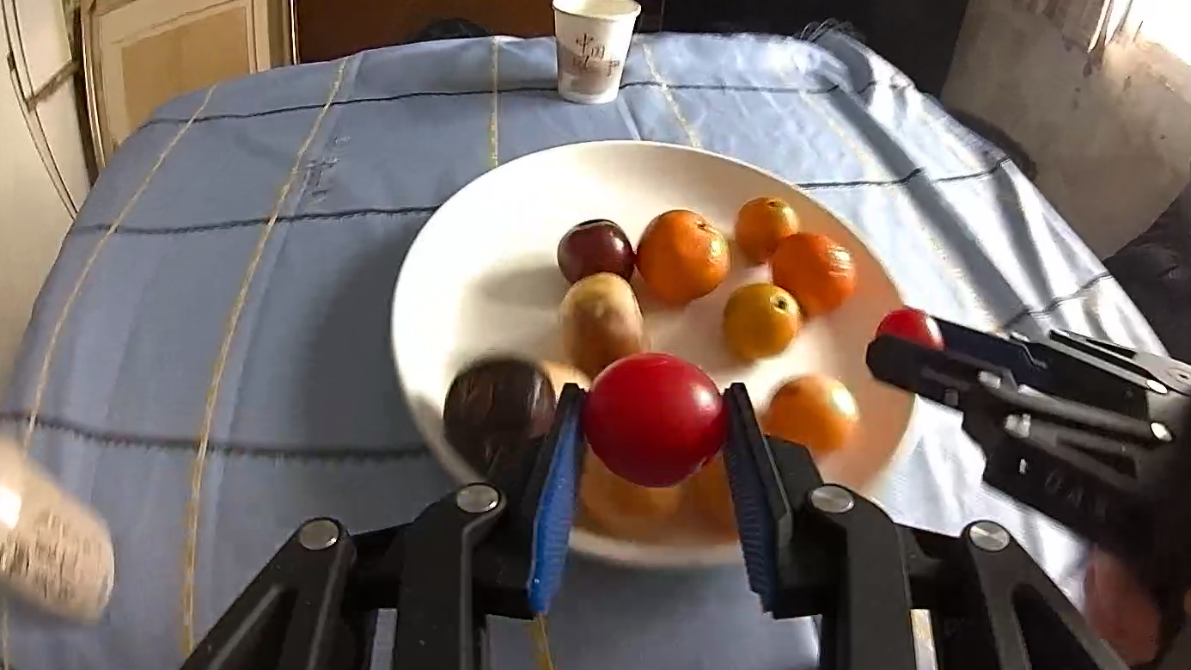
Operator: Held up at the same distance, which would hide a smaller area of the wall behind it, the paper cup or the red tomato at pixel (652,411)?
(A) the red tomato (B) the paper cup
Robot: A
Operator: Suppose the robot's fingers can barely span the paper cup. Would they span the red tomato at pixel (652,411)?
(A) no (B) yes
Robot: B
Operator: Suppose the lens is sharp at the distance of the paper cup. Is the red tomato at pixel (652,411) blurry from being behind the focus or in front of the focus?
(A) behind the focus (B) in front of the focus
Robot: B
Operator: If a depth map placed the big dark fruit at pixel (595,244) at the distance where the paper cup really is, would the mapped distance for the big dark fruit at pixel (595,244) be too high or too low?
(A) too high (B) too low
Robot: A
